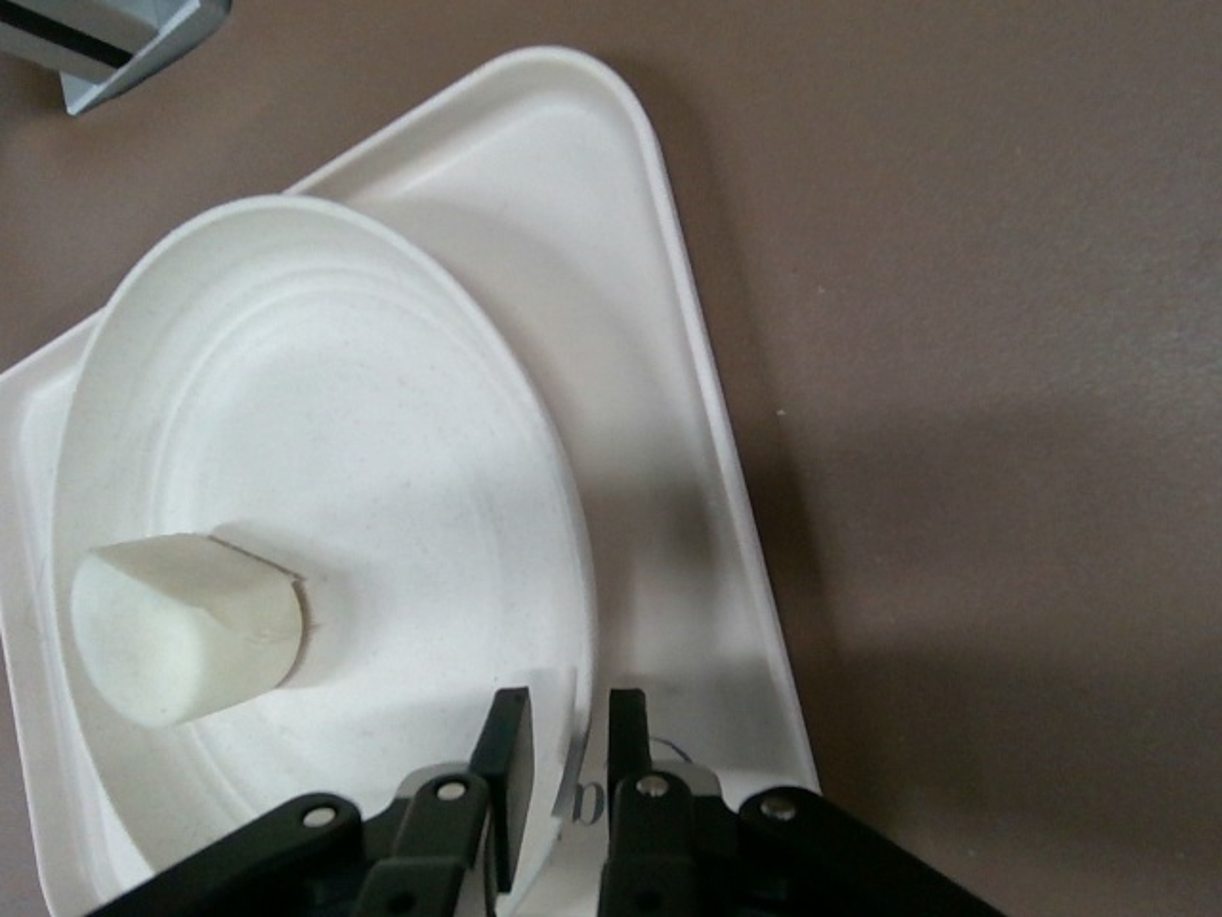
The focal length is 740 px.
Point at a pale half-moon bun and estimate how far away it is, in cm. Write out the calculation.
Position in the image: (182, 627)
Endpoints: (77, 647), (304, 604)
Span in the image = sqrt((304 - 77)**2 + (647 - 604)**2) = 231 px
Physical span ~ 6.1 cm
Distance = focal length * physical span / span in the image = 740 * 6.1 / 231 = 19.5 cm
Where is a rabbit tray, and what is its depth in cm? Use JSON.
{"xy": [631, 247], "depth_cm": 16.4}
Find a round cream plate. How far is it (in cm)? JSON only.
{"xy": [344, 404], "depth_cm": 20.4}
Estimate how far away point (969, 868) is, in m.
0.141
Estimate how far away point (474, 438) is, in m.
0.183
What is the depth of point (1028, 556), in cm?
13.4
